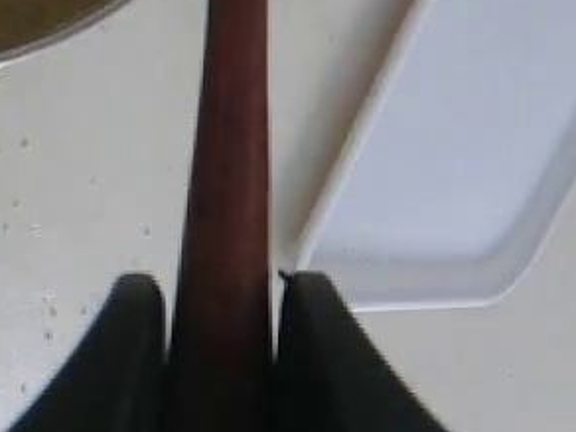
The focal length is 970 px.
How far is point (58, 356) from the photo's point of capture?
1.058ft

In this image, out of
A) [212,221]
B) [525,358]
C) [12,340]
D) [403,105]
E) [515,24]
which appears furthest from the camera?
[525,358]

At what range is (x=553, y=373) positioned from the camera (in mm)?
665

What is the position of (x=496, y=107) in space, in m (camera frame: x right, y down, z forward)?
(0.092, -0.048, 0.434)

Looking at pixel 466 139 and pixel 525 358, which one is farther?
pixel 525 358

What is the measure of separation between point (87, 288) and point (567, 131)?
0.907 feet

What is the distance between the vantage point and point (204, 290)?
10.5 cm

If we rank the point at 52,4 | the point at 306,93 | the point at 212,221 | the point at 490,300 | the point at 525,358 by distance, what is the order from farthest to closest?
the point at 525,358, the point at 490,300, the point at 306,93, the point at 52,4, the point at 212,221

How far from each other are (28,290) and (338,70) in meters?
0.131

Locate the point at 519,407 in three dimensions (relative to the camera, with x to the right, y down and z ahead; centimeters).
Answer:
(14.6, 11.9, 65.4)

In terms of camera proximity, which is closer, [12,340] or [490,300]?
[12,340]

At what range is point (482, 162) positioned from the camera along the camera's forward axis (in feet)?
1.482

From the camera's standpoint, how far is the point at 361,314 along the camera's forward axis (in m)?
0.450

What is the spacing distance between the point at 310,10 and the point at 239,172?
22.0cm

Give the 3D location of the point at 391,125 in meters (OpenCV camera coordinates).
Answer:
(0.041, -0.036, 0.383)

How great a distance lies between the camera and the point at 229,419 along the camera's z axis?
0.334 ft

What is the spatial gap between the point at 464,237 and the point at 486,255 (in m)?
0.031

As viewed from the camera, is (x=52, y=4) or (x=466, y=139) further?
(x=466, y=139)

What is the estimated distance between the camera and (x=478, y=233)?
487mm

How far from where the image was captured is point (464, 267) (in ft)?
1.616

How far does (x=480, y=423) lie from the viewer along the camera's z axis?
0.621 metres

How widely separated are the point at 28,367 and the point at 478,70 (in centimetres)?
21.6

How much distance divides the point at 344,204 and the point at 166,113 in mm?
114
